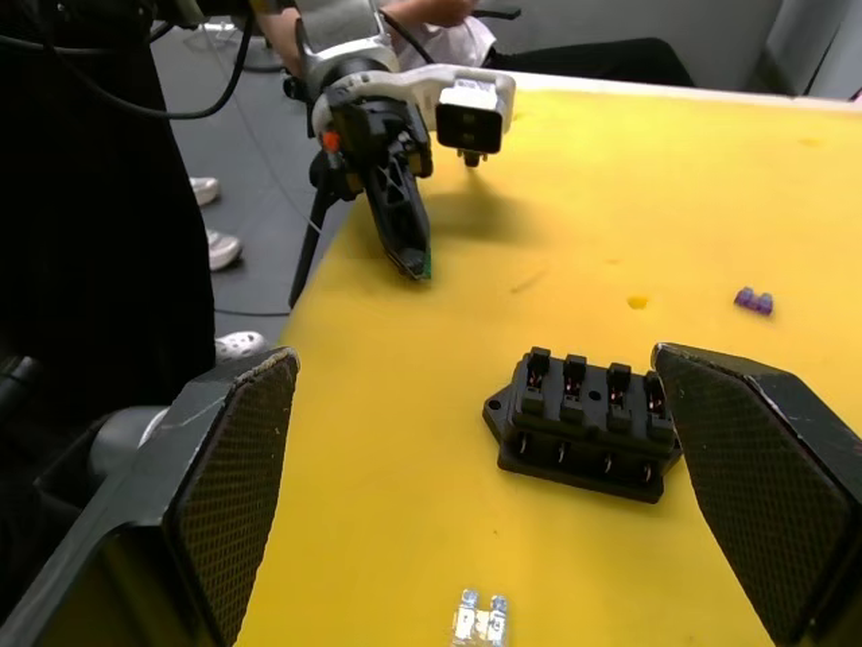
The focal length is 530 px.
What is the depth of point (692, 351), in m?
0.093
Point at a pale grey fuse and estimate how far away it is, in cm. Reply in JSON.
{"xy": [481, 620], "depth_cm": 17.0}
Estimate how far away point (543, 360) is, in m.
0.217
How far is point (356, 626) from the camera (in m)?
0.170
